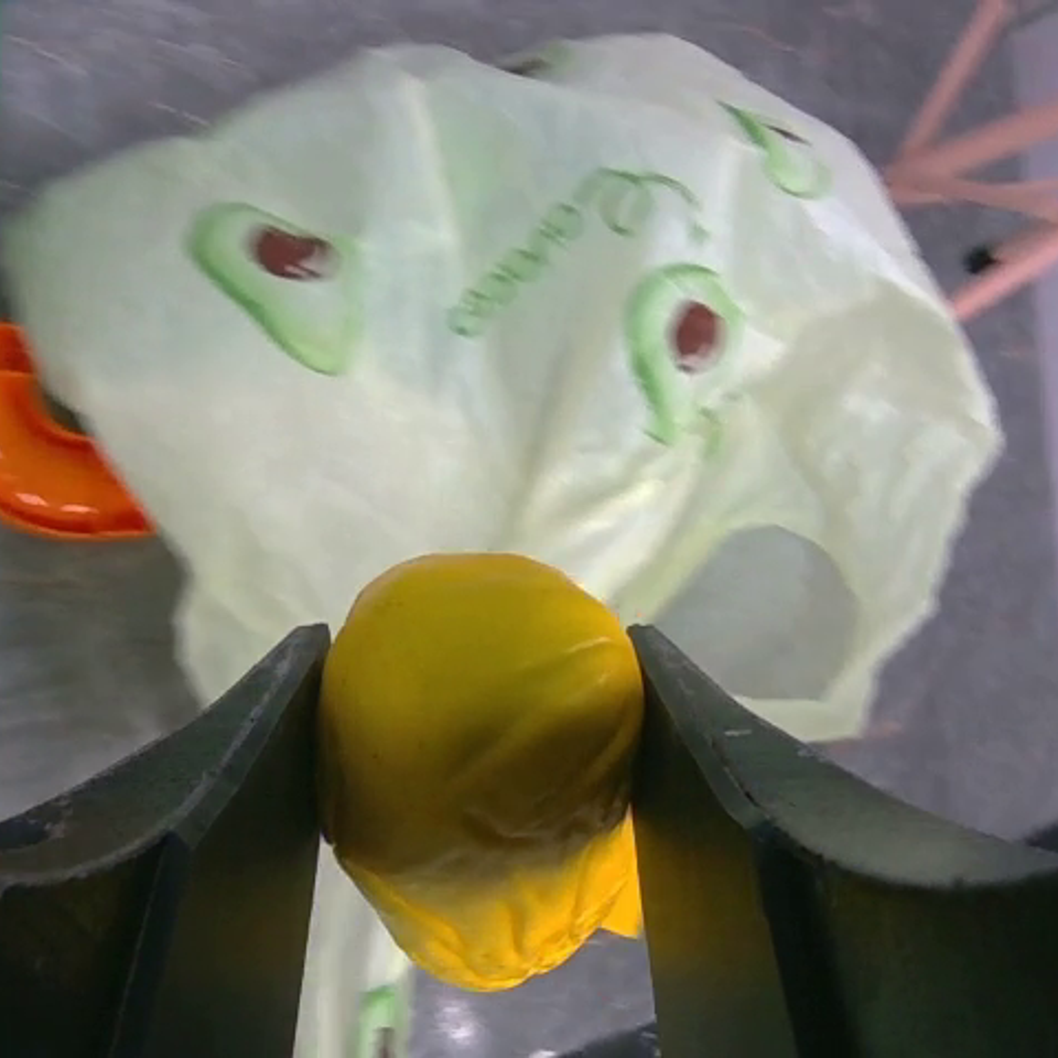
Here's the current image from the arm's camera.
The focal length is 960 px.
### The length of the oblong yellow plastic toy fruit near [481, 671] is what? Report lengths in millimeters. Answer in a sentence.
In real life, the oblong yellow plastic toy fruit near [481, 671] is about 62 millimeters long.

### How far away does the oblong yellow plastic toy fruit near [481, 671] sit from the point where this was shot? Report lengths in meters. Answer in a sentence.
The camera is separated from the oblong yellow plastic toy fruit near [481, 671] by 0.114 meters.

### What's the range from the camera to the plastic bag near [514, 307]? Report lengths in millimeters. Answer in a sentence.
The camera is separated from the plastic bag near [514, 307] by 286 millimeters.

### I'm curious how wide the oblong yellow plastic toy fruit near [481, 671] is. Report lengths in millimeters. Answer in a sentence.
The span of the oblong yellow plastic toy fruit near [481, 671] from edge to edge is 39 millimeters.

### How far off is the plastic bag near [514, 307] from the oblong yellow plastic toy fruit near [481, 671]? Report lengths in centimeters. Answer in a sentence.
Between the oblong yellow plastic toy fruit near [481, 671] and the plastic bag near [514, 307], the distance is 19.2 centimeters.

